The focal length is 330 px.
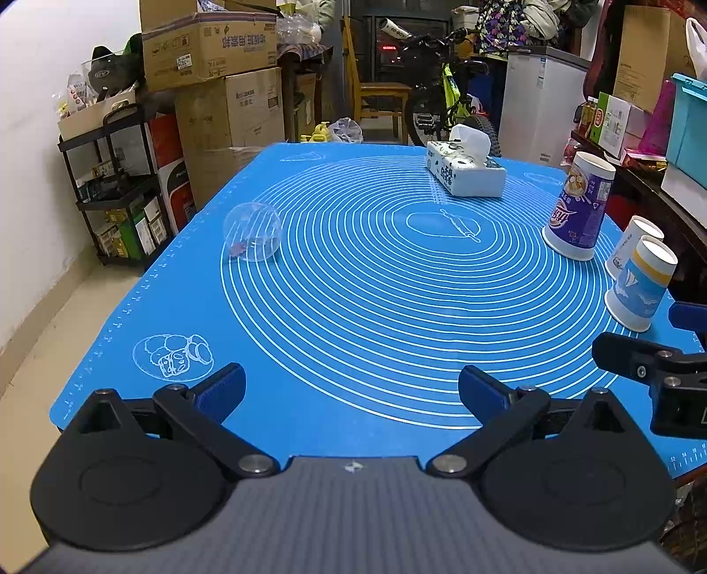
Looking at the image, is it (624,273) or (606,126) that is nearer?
(624,273)

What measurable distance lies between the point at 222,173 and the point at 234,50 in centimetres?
44.0

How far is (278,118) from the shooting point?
1208 mm

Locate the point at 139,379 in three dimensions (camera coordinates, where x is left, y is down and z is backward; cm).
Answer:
(17.8, 7.5, -22.4)

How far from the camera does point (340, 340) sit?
0.264 metres

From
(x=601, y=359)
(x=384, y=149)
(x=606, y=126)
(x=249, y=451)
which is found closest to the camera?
(x=249, y=451)

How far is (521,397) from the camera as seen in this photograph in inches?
3.76

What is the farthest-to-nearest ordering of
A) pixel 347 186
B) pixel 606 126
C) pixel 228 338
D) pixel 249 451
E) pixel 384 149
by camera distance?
pixel 606 126
pixel 384 149
pixel 347 186
pixel 228 338
pixel 249 451

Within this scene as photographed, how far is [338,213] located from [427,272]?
0.158 m

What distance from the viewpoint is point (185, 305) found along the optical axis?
0.293 metres

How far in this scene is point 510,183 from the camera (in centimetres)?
52.9

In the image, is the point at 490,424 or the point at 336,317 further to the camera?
the point at 336,317

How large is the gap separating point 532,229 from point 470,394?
36.3cm

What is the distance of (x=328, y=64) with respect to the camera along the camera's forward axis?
1703mm

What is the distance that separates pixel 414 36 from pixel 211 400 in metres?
1.583

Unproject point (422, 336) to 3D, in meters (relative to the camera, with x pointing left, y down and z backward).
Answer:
(-0.056, 0.039, -0.268)

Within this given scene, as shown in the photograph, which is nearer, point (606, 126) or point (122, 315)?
point (122, 315)

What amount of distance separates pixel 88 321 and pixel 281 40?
1.313 m

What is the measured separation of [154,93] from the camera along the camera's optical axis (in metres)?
0.862

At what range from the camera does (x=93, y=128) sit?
2.241 ft

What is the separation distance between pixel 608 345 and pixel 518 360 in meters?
0.125

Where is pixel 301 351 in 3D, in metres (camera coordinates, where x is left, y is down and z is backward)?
(0.042, 0.049, -0.256)

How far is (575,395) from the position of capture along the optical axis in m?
0.211
